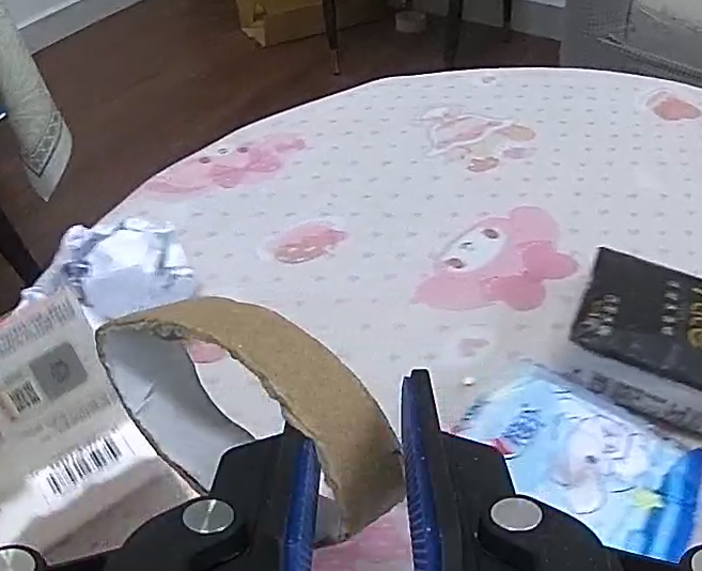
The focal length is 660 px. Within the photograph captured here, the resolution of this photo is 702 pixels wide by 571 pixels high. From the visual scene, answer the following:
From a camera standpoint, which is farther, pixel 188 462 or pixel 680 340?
pixel 680 340

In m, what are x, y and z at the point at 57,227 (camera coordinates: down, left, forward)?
(-0.101, 0.557, 1.155)

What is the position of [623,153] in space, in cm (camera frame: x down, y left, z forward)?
(-6.3, -13.4, 29.9)

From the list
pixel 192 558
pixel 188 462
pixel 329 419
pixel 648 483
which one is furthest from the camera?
pixel 648 483

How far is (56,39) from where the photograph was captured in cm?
192.0

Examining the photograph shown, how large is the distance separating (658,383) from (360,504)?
11.1 centimetres

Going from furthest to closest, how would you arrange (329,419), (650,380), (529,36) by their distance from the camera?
(529,36)
(650,380)
(329,419)

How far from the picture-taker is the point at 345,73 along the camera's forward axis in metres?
1.531

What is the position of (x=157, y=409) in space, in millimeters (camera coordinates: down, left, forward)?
(27, 41, 134)

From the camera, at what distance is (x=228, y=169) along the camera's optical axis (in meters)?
0.306

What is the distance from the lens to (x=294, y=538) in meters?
0.082

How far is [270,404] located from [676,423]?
0.420ft

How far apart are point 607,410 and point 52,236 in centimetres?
115.1

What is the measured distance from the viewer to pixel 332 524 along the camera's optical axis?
4.40 inches

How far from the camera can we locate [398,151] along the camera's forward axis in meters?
0.310

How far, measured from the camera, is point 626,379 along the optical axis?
18.3 cm

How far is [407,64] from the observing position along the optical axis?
1.542 metres

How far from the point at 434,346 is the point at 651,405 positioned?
75 mm

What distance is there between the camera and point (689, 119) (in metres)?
0.321

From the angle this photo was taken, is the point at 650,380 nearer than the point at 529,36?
Yes

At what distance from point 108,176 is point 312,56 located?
652 millimetres

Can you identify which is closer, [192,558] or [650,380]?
[192,558]

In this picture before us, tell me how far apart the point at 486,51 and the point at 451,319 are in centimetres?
150.2
